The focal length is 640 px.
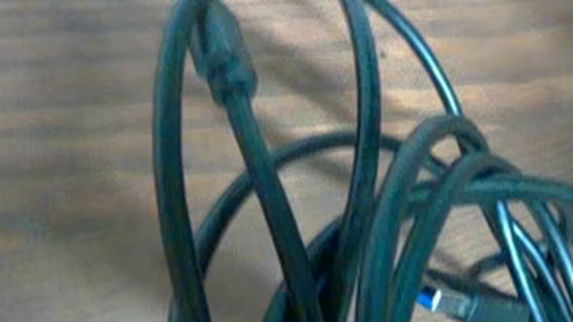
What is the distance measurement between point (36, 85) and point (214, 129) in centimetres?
6.2

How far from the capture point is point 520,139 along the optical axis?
0.293 meters

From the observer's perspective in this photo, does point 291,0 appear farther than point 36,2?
Yes

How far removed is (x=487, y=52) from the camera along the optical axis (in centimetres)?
30.3

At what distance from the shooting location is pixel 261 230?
0.243 meters

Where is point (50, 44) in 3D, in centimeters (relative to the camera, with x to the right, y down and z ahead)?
(-8.3, -4.1, 24.2)

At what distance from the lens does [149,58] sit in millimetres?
252

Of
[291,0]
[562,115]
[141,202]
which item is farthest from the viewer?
[562,115]

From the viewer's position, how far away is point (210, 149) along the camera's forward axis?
247 mm

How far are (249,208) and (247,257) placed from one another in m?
0.019

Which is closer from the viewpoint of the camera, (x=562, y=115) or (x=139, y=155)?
(x=139, y=155)

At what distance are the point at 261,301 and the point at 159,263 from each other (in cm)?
3.8

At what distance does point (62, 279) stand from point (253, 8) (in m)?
0.129

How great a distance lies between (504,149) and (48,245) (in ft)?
0.633

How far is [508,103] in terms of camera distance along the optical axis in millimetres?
297

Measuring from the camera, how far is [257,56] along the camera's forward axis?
0.870 ft

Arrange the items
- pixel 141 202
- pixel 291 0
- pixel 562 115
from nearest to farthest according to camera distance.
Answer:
pixel 141 202, pixel 291 0, pixel 562 115

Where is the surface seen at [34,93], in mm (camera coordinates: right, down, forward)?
(-86, -23, 235)

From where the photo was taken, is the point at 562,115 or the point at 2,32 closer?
the point at 2,32

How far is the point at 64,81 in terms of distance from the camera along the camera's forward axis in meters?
0.239

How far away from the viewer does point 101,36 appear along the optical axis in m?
0.249

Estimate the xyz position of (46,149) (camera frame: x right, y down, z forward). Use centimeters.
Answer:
(-8.0, -0.4, 23.0)

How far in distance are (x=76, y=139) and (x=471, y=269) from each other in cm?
16.2
